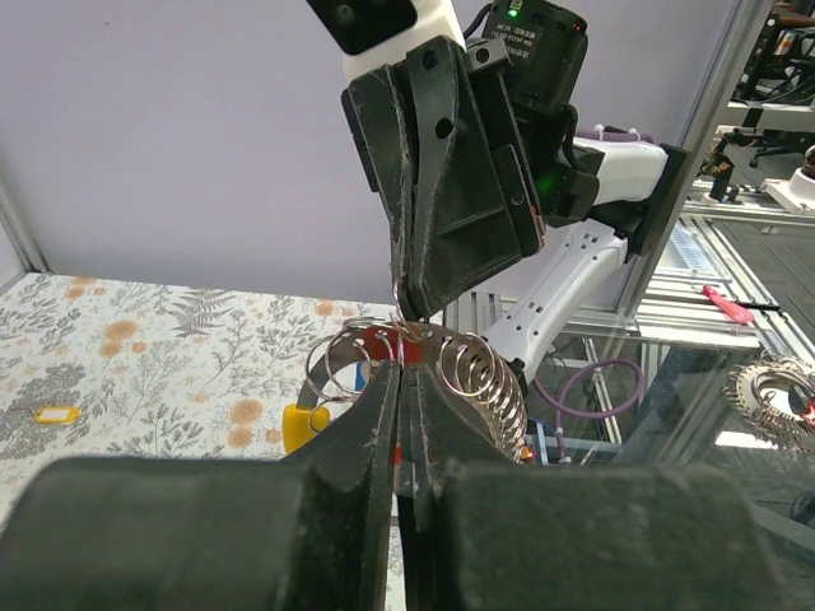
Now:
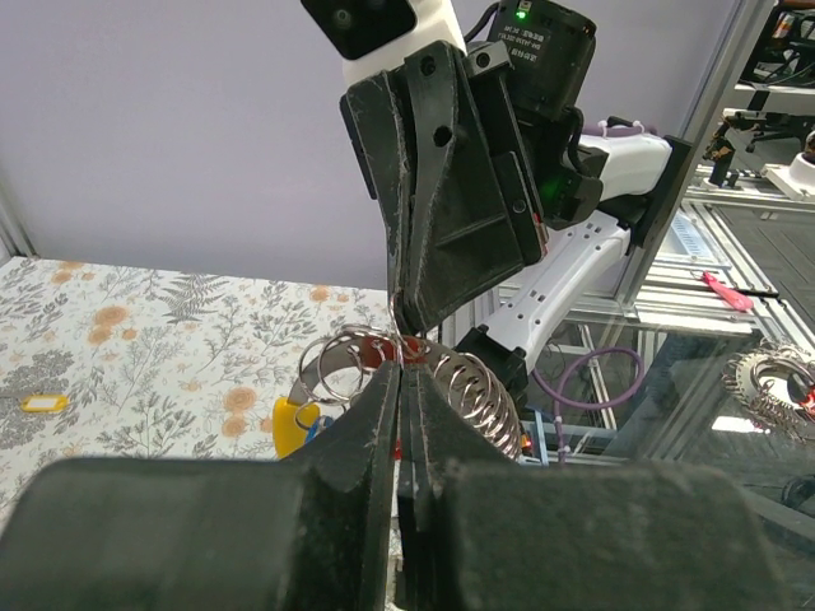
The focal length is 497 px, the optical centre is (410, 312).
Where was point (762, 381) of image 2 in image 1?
[762, 392]
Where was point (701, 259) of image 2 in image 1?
[701, 272]
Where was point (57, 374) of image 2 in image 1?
[69, 387]
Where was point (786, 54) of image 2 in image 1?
[787, 70]
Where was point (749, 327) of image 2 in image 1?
[751, 340]
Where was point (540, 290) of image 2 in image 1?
[538, 302]
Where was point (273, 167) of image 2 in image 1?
[280, 185]
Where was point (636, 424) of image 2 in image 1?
[640, 438]
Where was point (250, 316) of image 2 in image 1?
[257, 330]
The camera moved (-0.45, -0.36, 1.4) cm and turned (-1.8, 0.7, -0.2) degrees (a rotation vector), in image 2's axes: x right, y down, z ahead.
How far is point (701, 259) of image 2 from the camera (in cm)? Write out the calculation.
Same point in image 1: (701, 272)
Lens distortion: small
Corrected for the turn = (701, 272) rotated by (1.8, -0.7, 0.2) degrees = (694, 258)
Disparity in x = 694 − 701 = -7 px, too small to triangulate
Depth ≈ 94.2 cm
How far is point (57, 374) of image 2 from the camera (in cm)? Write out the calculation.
Same point in image 1: (69, 387)
Lens distortion: small
Corrected for the turn = (69, 387) rotated by (1.8, -0.7, 0.2) degrees = (61, 370)
Disparity in x = 61 − 57 = 4 px, too small to triangulate
Depth ≈ 62.5 cm
